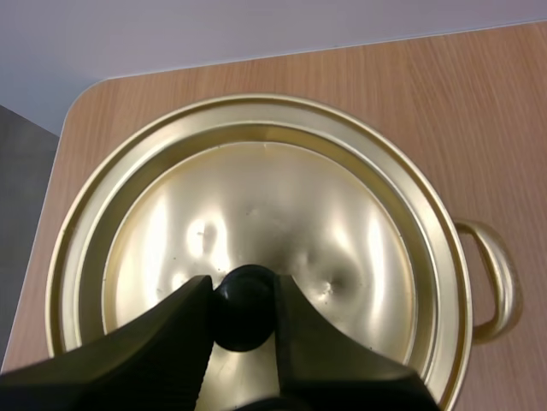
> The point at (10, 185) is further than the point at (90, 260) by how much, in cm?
119.6 centimetres
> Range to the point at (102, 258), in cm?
16.1 centimetres
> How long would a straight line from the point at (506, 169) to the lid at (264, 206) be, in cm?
18.0 centimetres
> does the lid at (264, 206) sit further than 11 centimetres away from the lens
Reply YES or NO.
YES
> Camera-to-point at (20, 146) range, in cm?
141.0 centimetres
